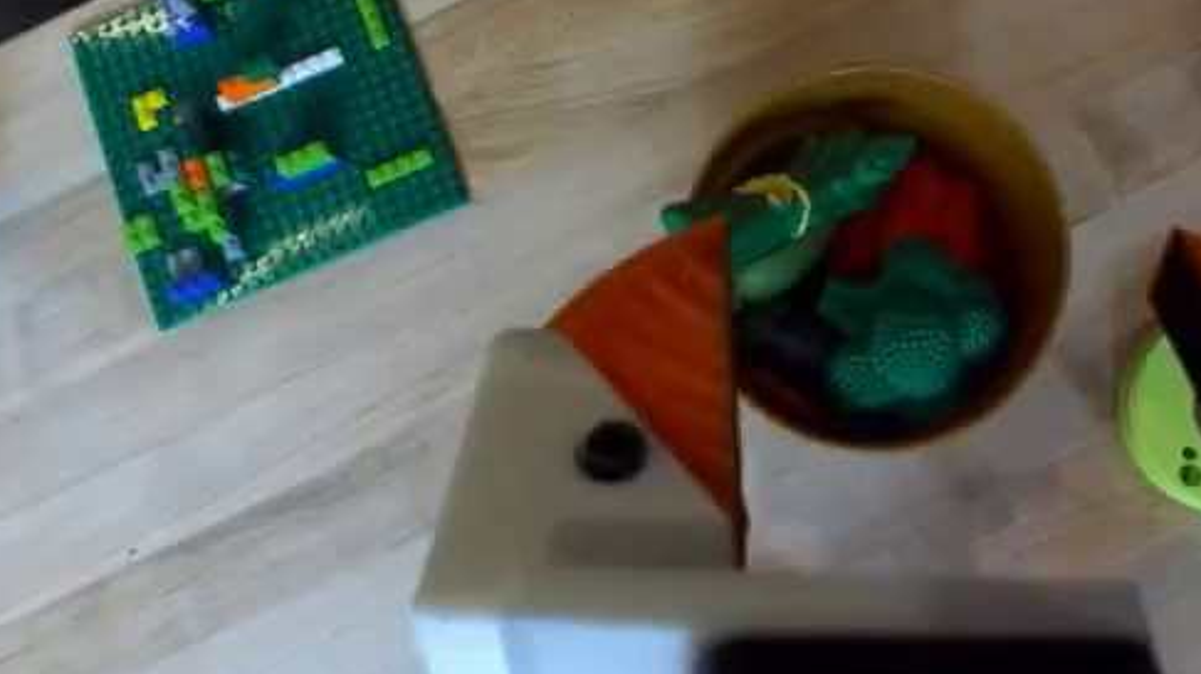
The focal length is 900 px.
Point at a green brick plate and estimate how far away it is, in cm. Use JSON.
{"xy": [265, 109], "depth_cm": 46.1}
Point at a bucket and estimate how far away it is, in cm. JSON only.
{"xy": [1031, 220], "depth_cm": 35.7}
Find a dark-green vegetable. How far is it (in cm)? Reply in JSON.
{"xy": [821, 186], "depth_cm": 36.6}
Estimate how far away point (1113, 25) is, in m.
0.45
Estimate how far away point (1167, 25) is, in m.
0.45
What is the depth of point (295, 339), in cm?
43.7
